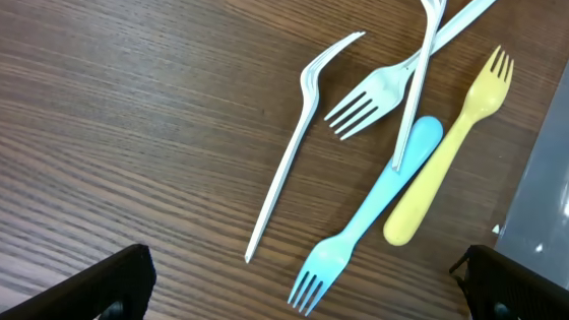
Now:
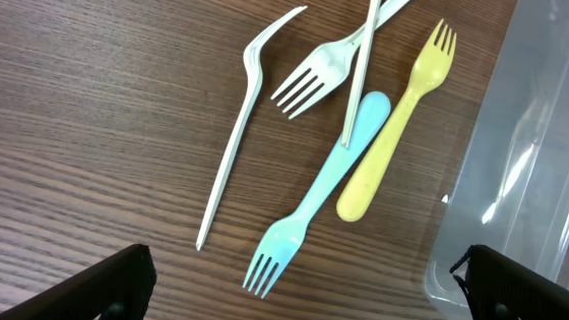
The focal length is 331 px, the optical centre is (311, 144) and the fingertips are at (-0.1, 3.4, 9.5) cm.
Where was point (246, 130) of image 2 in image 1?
[300, 149]
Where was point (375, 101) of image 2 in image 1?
[427, 125]
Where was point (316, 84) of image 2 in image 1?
[370, 108]
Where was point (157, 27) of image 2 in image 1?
[223, 49]
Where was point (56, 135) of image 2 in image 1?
[127, 145]
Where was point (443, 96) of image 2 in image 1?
[498, 122]
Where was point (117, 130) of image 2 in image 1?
[180, 143]
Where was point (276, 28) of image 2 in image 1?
[334, 53]
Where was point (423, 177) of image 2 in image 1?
[473, 205]
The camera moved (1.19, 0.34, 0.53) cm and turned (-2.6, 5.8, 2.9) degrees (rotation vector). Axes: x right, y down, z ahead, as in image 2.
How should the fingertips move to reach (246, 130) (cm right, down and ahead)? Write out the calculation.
Match in image 1: (300, 149)
Lens distortion: small
Corrected for the turn = (300, 149) rotated by (2.6, -5.8, -2.9) degrees = (266, 135)
Disparity in x = 266 - 246 = 20 px
Pixels from centre = 266 - 311 = -45 px
Depth = (focal length · move right - pixels from centre · move ahead) / disparity = (331 · 1.19 - (-45) · 0.53) / 20 = (393.89 - (-23.85)) / 20 = 417.74 / 20 = 20.9 cm
Right of the camera = (x - centre x) · depth / focal length = (246 - 311) · 20.9 / 331 = -4.1 cm
Down from the camera = (y - centre y) · depth / focal length = (130 - 144) · 20.9 / 331 = -0.9 cm
From the fingertips = (right, down, depth) - fingertips = (-4.1, -0.9, 20.9) - (-0.1, 3.4, 9.5) = (-4.0, -4.3, 11.4) cm
Between the fingers? no
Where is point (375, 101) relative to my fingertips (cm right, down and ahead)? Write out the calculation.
Match in image 1: (427, 125)
Lens distortion: small, but there's too little parallax to triangulate reliably
Depth ≈ 22.7 cm
Right of the camera = (x - centre x) · depth / focal length = (375 - 311) · 22.7 / 331 = 4.4 cm
Down from the camera = (y - centre y) · depth / focal length = (101 - 144) · 22.7 / 331 = -2.9 cm
From the fingertips = (right, down, depth) - fingertips = (4.4, -2.9, 22.7) - (-0.1, 3.4, 9.5) = (4.5, -6.3, 13.2) cm
Between the fingers? no
